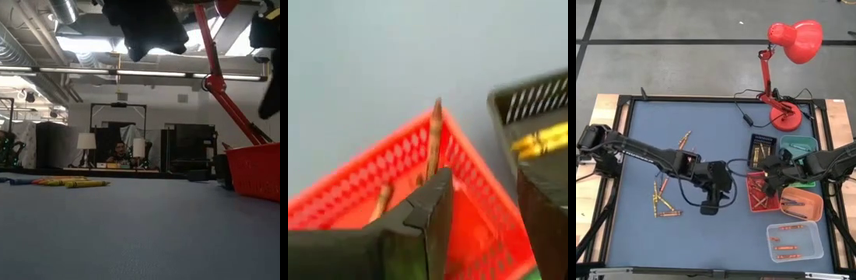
The side of the gripper that the reddish-brown crayon at [436, 135] is on is the left.
The along-axis distance from the fingertips to the reddish-brown crayon at [436, 135] works out to 62 millimeters.
